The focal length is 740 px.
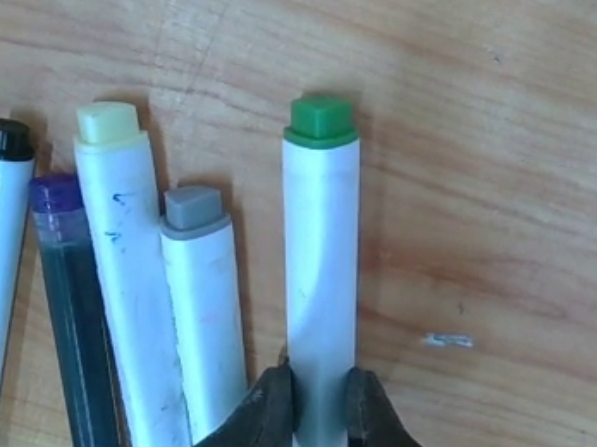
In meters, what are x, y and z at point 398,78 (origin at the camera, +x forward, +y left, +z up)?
(0.128, -0.017, 0.025)

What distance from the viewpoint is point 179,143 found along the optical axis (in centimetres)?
13.8

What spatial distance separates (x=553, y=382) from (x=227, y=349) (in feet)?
0.21

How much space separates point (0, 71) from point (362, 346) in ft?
0.27

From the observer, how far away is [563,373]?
0.466ft

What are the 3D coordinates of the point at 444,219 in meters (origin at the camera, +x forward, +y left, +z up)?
(0.135, -0.027, 0.001)

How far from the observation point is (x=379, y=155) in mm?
133

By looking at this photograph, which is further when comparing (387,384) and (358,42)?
(387,384)

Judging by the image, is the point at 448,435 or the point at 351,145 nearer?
the point at 351,145

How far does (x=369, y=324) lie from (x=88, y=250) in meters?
0.06

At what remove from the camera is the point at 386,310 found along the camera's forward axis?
14.3cm

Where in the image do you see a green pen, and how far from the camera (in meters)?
(322, 262), 0.129 meters

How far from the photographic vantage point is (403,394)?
0.15 m

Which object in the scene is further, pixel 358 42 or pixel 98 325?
pixel 98 325

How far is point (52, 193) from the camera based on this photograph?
0.14 m

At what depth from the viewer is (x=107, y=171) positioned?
0.13 meters

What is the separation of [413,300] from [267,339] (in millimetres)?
31

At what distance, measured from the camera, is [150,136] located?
13.8cm
